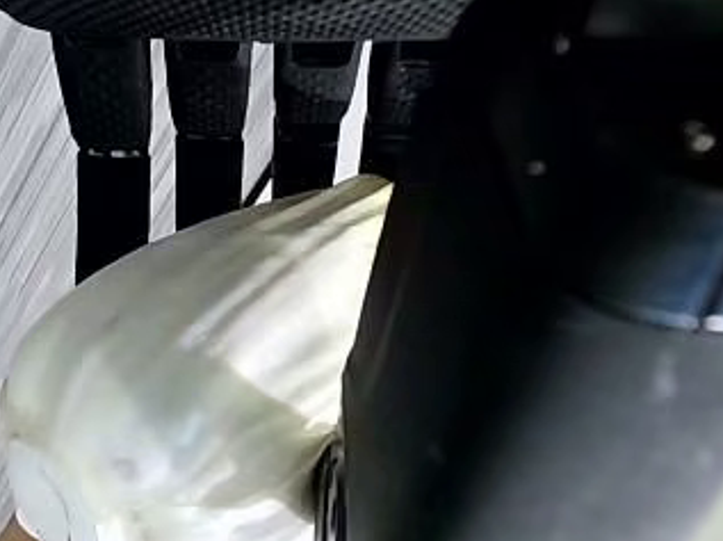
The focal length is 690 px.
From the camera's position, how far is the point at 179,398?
0.097 m

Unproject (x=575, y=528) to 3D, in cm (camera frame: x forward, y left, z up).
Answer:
(6.1, -1.7, -2.1)

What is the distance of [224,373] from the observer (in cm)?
10.0

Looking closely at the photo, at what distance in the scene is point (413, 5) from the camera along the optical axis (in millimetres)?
73

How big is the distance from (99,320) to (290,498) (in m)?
0.039

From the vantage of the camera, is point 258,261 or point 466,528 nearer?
point 466,528

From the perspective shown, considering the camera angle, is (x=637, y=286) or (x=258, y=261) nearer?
(x=637, y=286)

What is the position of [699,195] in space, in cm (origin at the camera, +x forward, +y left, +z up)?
(4.3, -1.9, 0.4)

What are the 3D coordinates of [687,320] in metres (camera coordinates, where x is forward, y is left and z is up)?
(0.048, -0.020, -0.003)

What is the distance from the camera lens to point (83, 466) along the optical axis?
10.0 cm

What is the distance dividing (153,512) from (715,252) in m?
0.082

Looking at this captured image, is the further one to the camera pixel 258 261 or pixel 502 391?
pixel 258 261

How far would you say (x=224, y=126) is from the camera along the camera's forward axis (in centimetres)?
14.4

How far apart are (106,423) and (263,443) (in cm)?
2.3

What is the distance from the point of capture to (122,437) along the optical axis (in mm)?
98

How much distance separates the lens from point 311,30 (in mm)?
82

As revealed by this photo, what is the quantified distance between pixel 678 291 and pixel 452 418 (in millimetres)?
20

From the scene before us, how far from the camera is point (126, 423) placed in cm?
9.8

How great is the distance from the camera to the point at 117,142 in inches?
5.32
